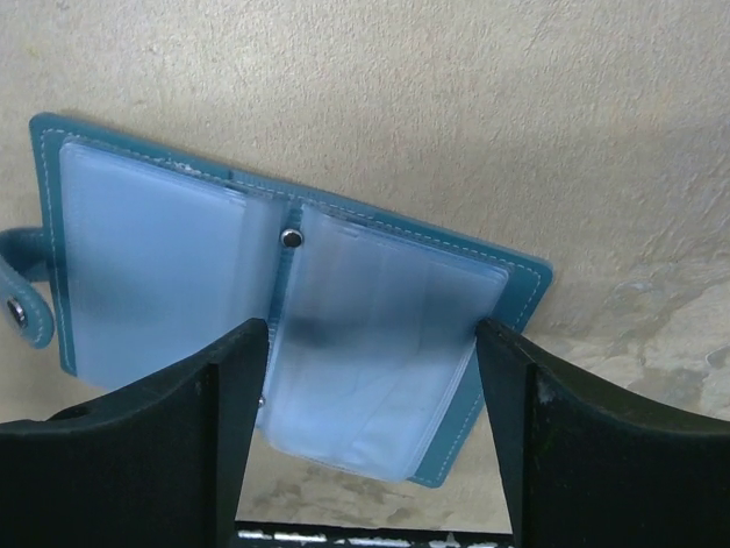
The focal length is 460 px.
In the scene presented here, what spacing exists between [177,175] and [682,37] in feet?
0.448

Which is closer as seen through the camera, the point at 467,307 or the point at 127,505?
the point at 127,505

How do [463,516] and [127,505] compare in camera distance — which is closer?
[127,505]

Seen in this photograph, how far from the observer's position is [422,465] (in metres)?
0.184

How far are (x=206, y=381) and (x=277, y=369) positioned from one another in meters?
0.068

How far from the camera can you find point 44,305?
129 mm

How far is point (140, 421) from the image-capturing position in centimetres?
7.1

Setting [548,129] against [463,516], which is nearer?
[548,129]

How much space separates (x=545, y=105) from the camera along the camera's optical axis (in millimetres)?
118

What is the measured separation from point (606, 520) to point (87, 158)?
153 mm

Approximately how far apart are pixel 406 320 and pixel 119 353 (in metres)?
0.107

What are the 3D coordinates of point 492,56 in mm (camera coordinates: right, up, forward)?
(32, 55, 114)

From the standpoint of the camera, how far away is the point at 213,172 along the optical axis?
0.135 m

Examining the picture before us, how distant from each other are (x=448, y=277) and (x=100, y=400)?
9.5 cm

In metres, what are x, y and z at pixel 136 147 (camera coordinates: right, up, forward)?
(-0.067, 0.037, 0.135)

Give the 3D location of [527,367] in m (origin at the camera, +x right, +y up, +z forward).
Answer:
(0.036, -0.021, 0.101)

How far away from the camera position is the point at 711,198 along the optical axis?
0.123m

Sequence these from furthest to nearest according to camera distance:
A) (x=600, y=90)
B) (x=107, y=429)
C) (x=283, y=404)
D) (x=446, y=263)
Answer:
(x=283, y=404), (x=446, y=263), (x=600, y=90), (x=107, y=429)

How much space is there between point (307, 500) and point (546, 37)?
0.666 feet

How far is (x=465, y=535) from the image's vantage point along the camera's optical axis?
0.207 m

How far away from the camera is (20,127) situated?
13.9cm

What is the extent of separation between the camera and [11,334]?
0.181m

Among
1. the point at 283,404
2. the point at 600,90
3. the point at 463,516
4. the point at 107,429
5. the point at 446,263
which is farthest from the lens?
the point at 463,516
